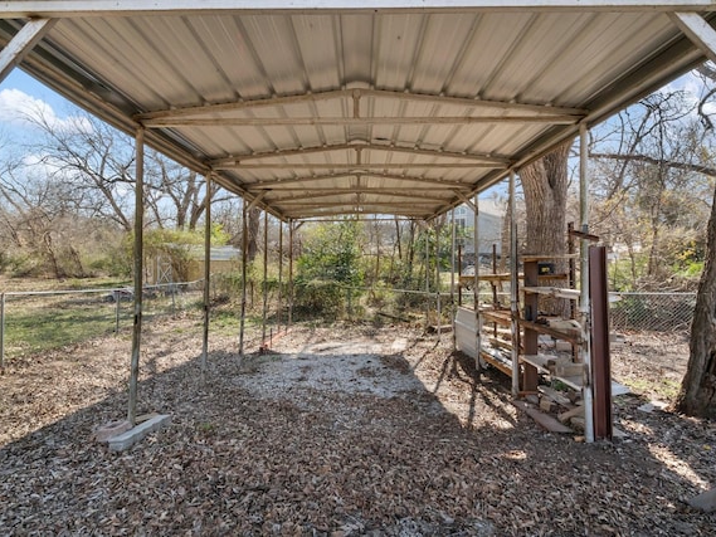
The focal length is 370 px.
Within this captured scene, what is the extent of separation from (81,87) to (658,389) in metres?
6.47

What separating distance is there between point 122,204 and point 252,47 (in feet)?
61.1

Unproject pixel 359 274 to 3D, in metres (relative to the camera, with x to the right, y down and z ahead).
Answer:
(0.03, 0.19, 10.98)

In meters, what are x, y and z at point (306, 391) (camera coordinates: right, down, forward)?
(-0.63, 1.50, 4.45)

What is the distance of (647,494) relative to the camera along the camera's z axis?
7.75ft

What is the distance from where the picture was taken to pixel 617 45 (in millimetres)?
2270

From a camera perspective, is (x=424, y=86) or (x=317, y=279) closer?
(x=424, y=86)

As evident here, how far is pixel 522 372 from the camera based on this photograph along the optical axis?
14.4ft

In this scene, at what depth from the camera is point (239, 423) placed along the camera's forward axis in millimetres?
3408

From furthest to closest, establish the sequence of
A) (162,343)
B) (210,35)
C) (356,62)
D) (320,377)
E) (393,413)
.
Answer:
(162,343) → (320,377) → (393,413) → (356,62) → (210,35)

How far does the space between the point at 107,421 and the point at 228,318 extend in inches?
268

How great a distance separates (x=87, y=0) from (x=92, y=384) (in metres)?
4.34

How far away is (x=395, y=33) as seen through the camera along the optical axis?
7.62ft

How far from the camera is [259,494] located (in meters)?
2.30

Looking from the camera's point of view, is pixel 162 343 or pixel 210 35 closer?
pixel 210 35

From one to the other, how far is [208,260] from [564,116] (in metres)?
4.23

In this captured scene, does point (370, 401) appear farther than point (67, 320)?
No

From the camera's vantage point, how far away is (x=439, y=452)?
292 cm

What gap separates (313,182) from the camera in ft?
19.4

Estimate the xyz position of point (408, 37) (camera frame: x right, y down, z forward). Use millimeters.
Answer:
(319, -1472, 2342)

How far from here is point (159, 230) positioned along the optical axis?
12.9 metres

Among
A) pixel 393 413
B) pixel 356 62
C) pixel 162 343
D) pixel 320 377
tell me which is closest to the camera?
pixel 356 62

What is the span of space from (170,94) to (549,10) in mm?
2675
